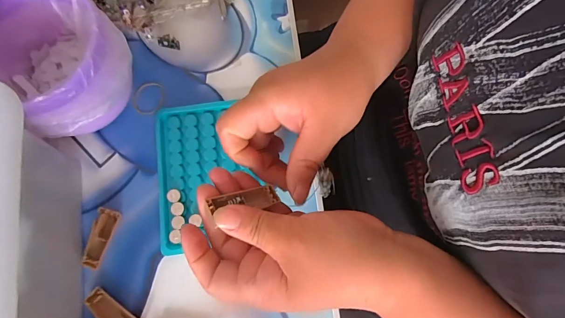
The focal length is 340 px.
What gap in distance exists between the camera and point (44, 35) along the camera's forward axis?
0.297 m

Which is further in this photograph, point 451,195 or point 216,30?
point 216,30

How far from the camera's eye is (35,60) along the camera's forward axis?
30.3 centimetres

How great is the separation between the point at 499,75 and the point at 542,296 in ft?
0.362

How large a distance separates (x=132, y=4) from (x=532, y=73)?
336 mm

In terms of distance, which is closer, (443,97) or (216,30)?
(443,97)

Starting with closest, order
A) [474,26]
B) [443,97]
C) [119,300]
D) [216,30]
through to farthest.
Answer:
[474,26] < [443,97] < [119,300] < [216,30]

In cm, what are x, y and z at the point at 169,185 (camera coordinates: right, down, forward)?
(-10.1, 2.4, 30.1)

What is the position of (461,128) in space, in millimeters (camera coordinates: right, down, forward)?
(103, -17, 194)

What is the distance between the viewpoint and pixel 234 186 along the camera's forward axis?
0.234 m

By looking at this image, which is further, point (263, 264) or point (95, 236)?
point (95, 236)

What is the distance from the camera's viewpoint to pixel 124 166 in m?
0.309

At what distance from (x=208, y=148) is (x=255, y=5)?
156 millimetres

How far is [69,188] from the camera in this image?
30.2 cm

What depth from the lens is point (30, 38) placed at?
290 mm

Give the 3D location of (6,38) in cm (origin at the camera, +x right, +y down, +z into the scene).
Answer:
(-22.6, -9.9, 27.5)

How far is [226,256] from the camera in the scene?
22.3cm

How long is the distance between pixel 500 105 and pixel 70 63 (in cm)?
33.4

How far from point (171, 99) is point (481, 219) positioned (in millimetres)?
272

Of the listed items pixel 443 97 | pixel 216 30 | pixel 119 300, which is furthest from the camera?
pixel 216 30

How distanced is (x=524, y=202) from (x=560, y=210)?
1.5 cm

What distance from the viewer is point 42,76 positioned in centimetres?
30.2

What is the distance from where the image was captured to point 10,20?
10.58 inches
